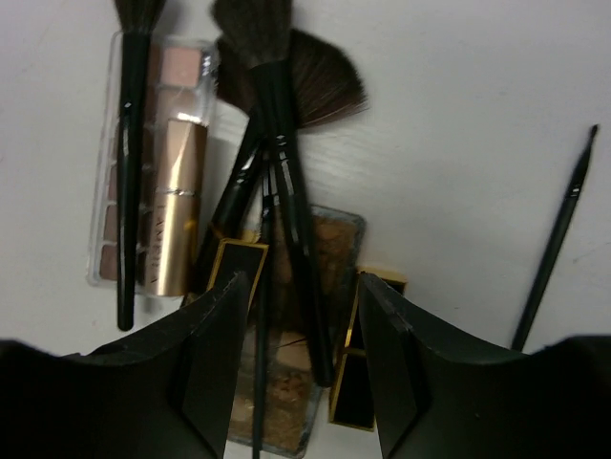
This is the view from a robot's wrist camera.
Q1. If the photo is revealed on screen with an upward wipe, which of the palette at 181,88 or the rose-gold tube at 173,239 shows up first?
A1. the rose-gold tube

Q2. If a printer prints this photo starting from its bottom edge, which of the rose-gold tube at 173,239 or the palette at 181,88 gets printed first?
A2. the rose-gold tube

